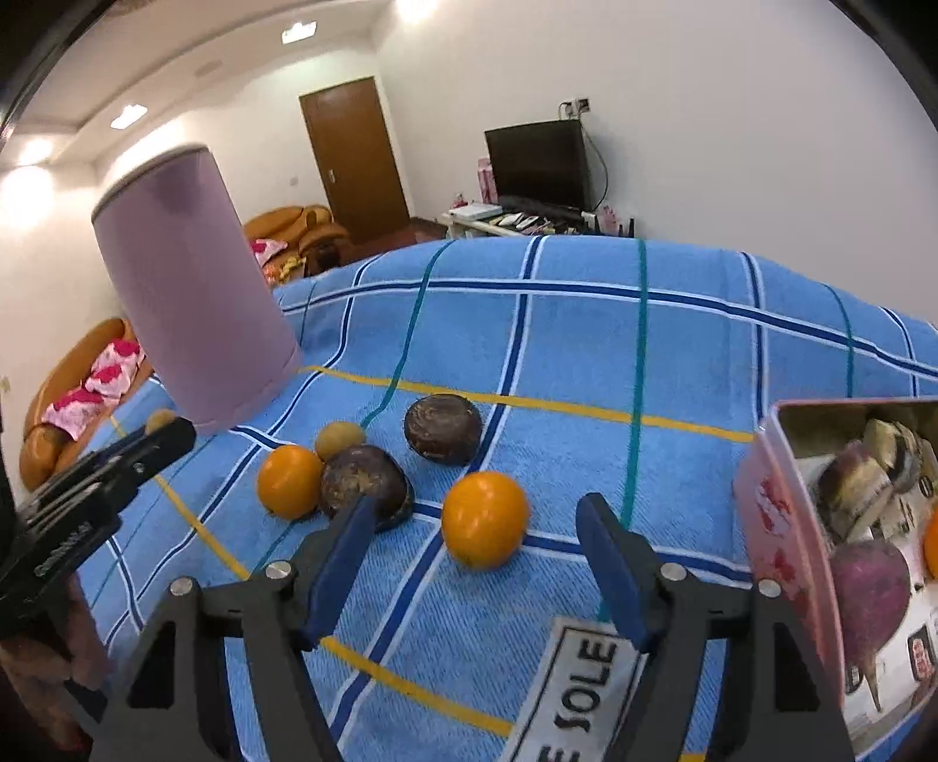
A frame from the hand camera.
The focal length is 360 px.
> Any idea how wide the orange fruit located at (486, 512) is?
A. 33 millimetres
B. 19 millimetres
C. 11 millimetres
A. 33 millimetres
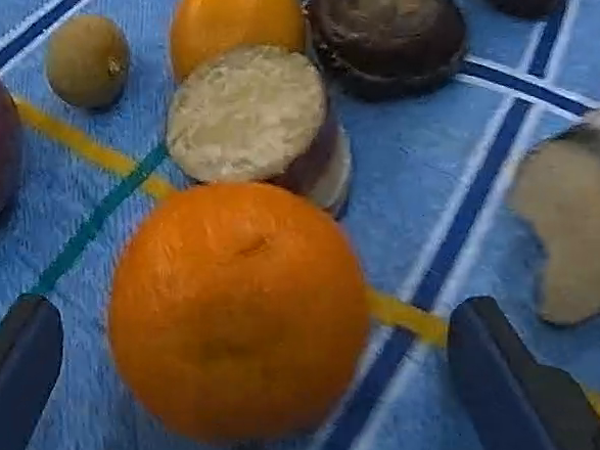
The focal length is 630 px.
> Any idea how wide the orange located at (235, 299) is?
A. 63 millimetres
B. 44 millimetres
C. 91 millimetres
B. 44 millimetres
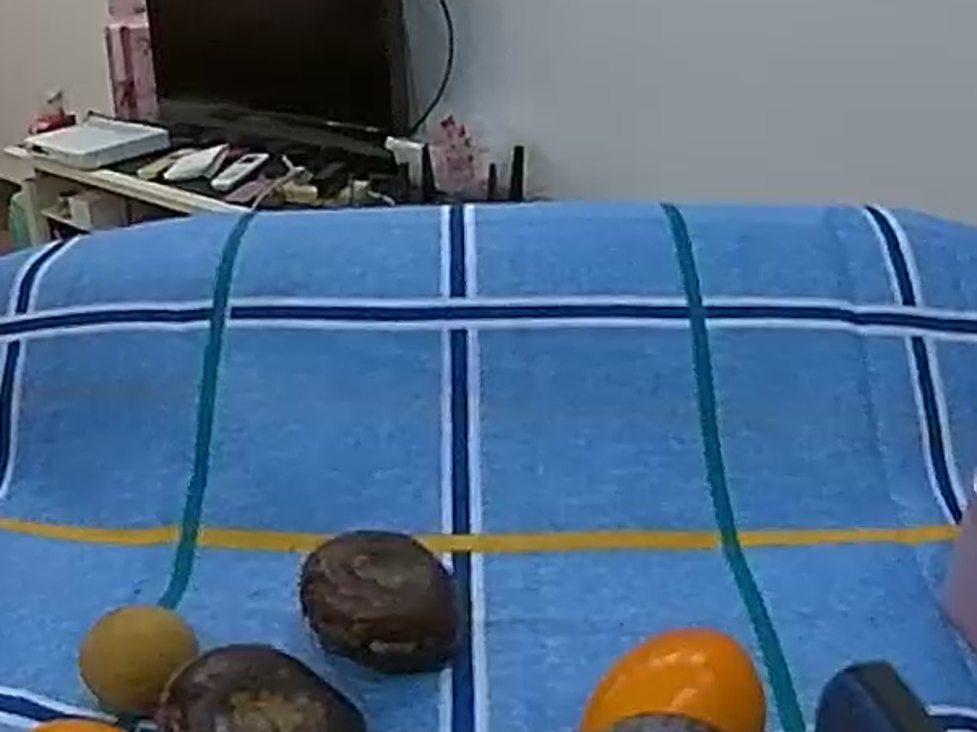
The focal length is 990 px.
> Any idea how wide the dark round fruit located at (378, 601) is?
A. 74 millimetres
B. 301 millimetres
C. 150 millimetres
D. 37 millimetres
D. 37 millimetres
